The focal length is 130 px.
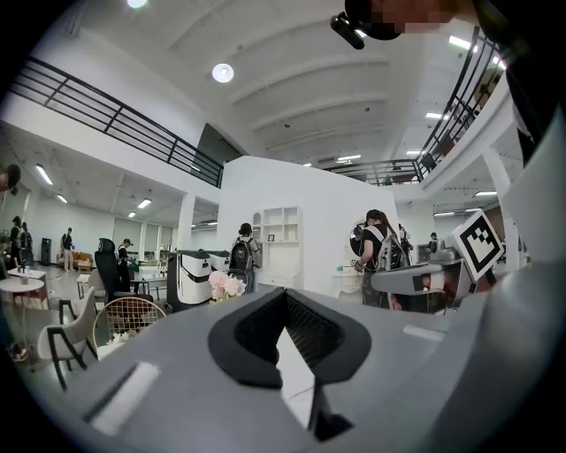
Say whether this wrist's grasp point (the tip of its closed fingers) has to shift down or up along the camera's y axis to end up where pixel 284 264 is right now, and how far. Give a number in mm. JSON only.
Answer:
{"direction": "down", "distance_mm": 680}

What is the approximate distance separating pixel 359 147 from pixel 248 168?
21.768 feet

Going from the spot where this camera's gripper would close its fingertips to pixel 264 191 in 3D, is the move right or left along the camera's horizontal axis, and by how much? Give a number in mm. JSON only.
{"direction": "left", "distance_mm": 421}

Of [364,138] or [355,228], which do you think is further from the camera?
[364,138]

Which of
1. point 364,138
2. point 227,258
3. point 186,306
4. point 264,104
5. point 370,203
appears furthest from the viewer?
point 364,138

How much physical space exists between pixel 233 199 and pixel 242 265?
6.853 feet

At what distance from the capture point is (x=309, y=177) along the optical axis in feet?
8.83

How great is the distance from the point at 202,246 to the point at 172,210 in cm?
337.8

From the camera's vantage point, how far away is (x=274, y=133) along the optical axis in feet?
19.29

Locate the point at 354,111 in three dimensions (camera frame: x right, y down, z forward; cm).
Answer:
(302.8, -479.3, 424.3)

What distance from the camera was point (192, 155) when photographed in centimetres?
295.9

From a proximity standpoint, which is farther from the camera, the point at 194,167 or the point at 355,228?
the point at 194,167

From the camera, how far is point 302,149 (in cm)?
699.3

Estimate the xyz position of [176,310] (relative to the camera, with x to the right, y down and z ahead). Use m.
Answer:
(-1.760, 1.431, 1.638)

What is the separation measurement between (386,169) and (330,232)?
12.150 ft

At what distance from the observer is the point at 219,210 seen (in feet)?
11.62

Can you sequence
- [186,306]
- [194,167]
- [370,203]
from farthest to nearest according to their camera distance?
[194,167] > [370,203] > [186,306]

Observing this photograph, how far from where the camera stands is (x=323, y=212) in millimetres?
2454

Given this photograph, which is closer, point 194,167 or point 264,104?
point 194,167

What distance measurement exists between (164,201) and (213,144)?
3.35 m

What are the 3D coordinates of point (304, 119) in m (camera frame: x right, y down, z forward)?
(0.991, -4.728, 5.058)

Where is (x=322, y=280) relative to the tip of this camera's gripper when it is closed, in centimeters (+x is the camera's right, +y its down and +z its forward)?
(70.3, 93.4, 212.8)

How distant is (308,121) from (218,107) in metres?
3.80

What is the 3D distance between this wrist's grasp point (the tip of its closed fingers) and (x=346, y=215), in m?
2.47

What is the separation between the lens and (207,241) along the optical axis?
6994mm

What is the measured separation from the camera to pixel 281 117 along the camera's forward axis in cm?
477.7

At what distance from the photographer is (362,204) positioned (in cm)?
221.0
